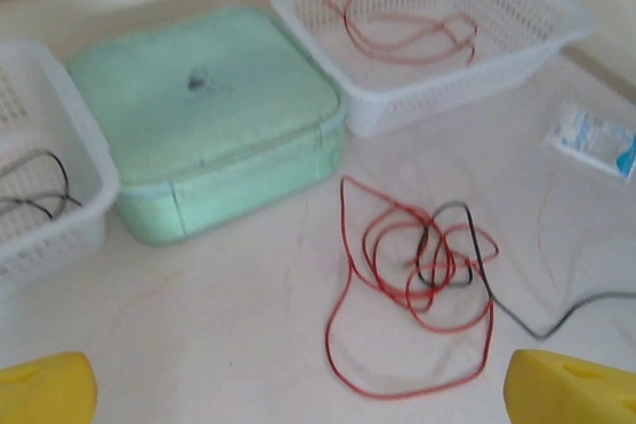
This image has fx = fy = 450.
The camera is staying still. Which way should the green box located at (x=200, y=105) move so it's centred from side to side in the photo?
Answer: right
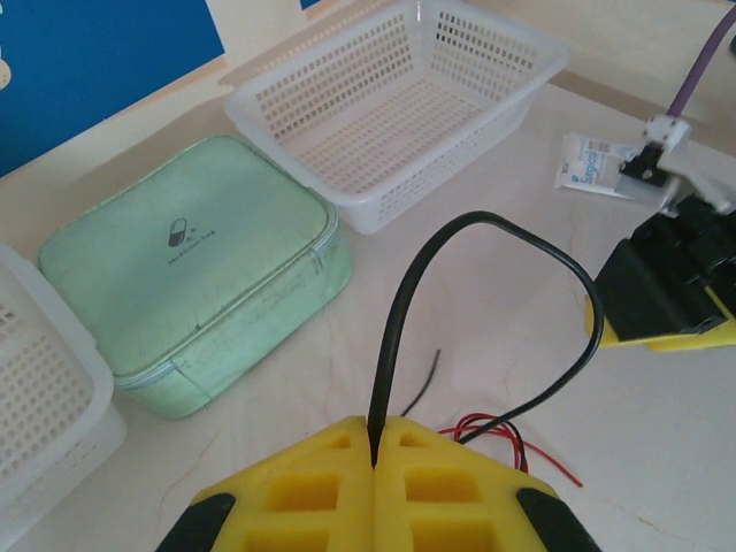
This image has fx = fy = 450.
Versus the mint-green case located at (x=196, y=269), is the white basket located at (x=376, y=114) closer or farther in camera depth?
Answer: farther
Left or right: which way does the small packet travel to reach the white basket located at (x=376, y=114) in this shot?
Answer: left
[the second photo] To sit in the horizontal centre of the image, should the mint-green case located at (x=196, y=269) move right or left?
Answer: right
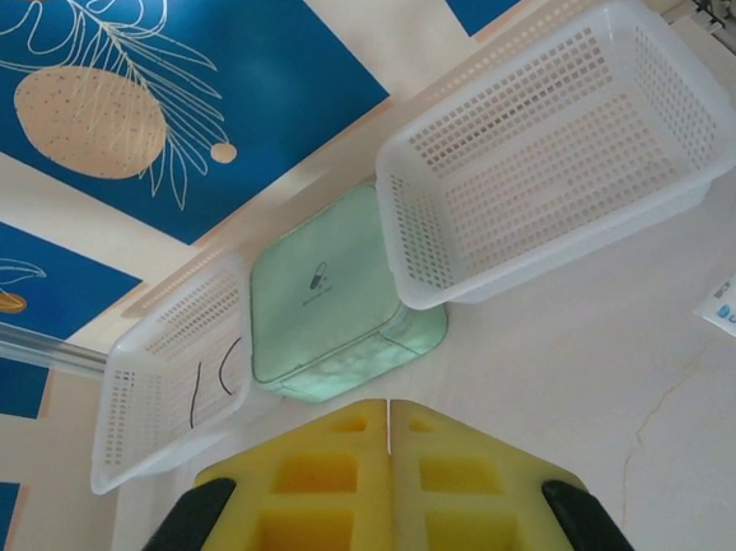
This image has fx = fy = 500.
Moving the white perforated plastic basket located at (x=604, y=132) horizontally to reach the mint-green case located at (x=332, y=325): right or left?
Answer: left
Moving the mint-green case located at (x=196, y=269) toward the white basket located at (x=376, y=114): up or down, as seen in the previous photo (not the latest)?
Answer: up
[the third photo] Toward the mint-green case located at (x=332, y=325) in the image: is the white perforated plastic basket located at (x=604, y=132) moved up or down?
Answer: down
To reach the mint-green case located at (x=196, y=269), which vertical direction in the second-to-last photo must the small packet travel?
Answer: down
